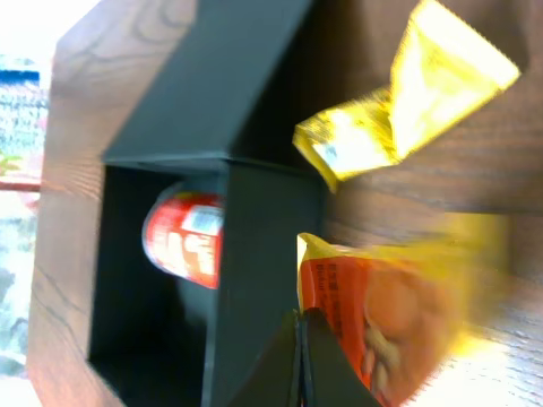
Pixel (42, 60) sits 107.9 centimetres from the camera.
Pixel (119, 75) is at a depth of 55.4 centimetres.
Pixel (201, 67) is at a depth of 28.5 centimetres.
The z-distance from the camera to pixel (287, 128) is 22.7 centimetres.
